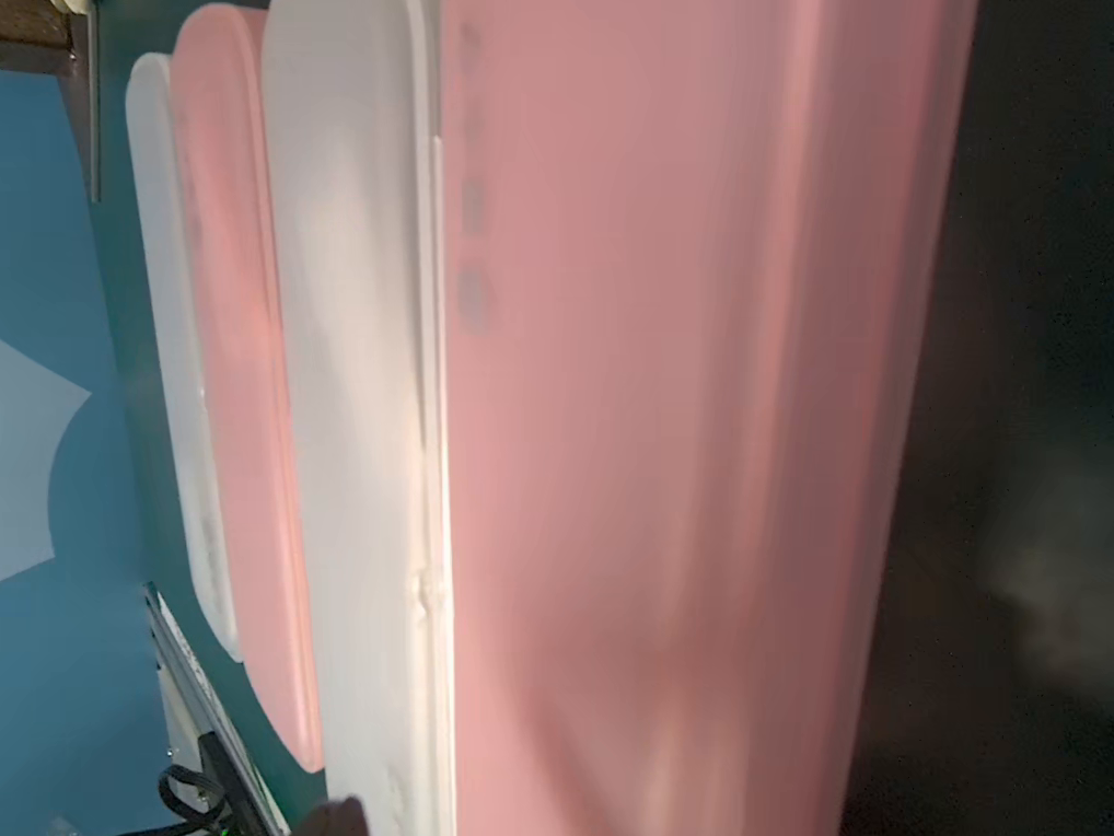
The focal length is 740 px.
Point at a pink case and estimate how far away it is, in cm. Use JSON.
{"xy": [217, 101], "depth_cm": 19.3}
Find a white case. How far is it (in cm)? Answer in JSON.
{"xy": [165, 237], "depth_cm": 26.6}
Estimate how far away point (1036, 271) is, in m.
0.067
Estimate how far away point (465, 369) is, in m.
0.109
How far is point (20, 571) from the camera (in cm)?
57.9
